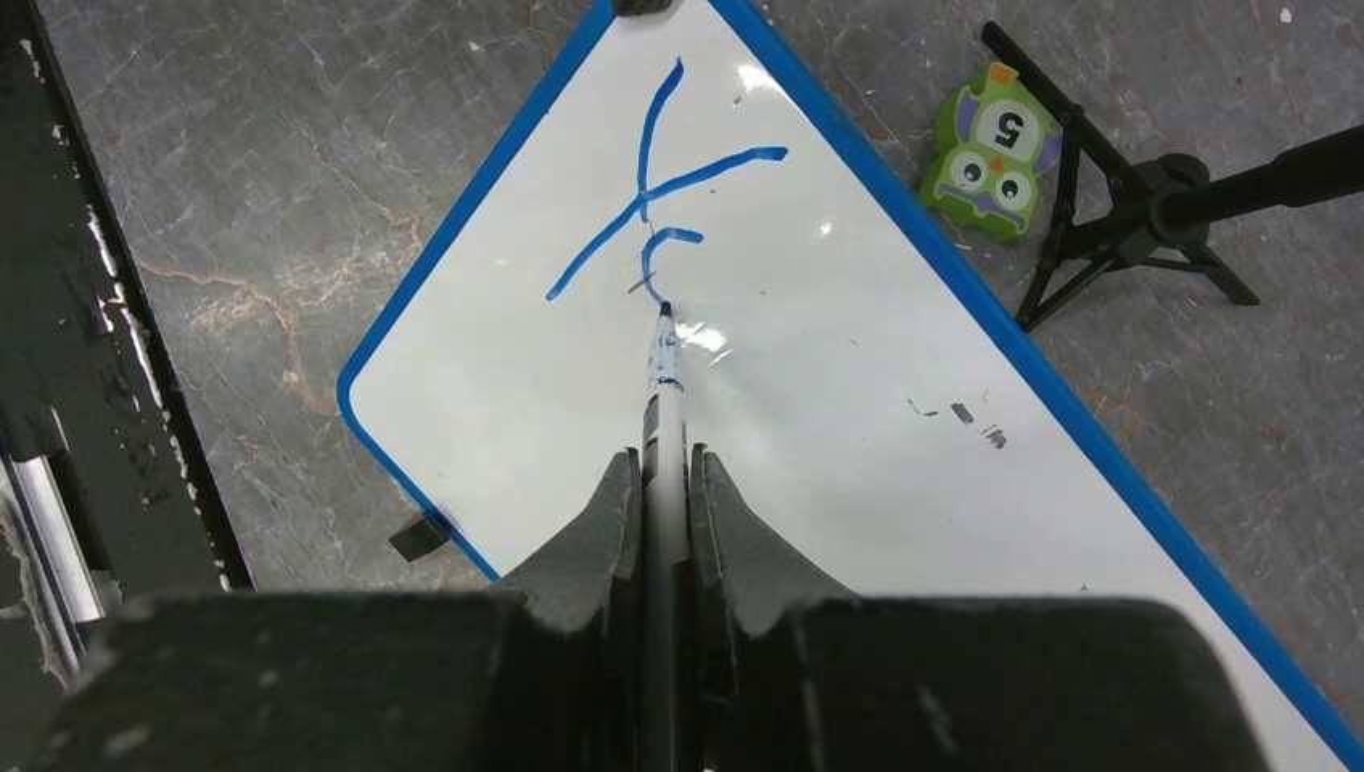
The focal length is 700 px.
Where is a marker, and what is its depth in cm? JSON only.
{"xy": [665, 676], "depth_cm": 8.8}
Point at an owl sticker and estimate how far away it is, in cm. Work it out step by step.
Location: (996, 129)
Edges: (960, 223), (1020, 85)
Apparent span = sqrt((1020 - 960)^2 + (223 - 85)^2) = 150 px
Real span: about 6.7 cm
Distance = focal length * real span / apparent span = 700 * 6.7 / 150 = 31.3 cm
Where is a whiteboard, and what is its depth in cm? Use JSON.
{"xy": [911, 446], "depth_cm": 17.8}
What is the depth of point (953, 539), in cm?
18.5
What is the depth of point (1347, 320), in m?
0.35
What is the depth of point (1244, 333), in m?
0.35
